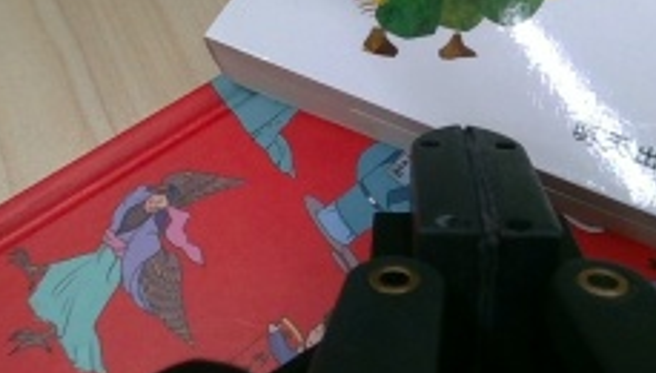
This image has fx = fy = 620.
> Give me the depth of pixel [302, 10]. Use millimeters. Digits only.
104
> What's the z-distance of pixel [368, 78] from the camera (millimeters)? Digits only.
97
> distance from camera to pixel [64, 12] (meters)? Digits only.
0.162
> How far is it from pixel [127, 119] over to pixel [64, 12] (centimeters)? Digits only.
4.0
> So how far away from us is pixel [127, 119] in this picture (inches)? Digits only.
5.7
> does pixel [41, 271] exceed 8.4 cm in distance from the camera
yep
